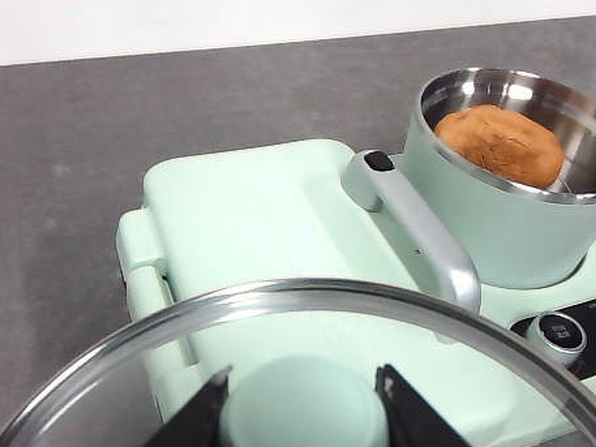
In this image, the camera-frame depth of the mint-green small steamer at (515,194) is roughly 36.1 cm.
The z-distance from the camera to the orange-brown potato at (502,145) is 40.7 cm.
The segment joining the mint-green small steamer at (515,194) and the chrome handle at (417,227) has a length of 6.6 cm.
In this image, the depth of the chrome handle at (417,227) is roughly 34.8 cm.
